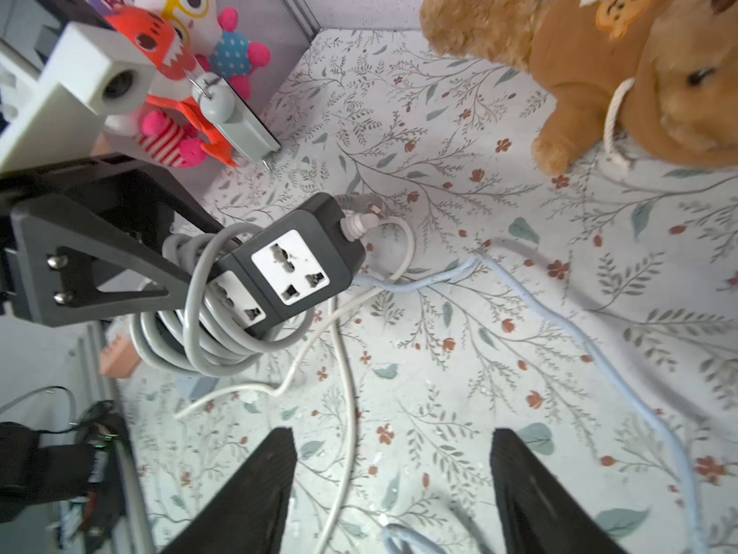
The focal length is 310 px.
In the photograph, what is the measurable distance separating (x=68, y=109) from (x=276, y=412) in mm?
295

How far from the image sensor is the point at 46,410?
0.65 metres

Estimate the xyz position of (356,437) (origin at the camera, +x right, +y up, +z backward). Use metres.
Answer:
(-0.010, -0.141, -0.297)

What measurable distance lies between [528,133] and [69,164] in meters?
0.37

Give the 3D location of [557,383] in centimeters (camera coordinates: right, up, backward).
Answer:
(14.4, -7.5, -22.6)

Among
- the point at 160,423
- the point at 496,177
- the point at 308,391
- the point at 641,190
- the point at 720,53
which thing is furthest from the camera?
the point at 160,423

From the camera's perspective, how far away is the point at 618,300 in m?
0.22

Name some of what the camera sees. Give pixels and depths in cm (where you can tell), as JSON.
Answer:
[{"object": "pale grey round cord", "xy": [202, 346]}, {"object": "black plastic power strip", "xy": [288, 267], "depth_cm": 17.9}, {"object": "grey plug", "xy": [357, 205]}]

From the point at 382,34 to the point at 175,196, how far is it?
1.551ft

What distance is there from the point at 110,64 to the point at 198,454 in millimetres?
395

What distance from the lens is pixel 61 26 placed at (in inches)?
5.63

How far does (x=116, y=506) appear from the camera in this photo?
432 millimetres

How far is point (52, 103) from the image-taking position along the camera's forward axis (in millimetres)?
156

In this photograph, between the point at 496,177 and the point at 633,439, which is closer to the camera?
the point at 633,439

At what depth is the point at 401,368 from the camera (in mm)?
297

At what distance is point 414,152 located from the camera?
38.5cm

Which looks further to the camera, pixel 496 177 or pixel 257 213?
pixel 257 213

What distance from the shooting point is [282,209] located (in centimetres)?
48.9
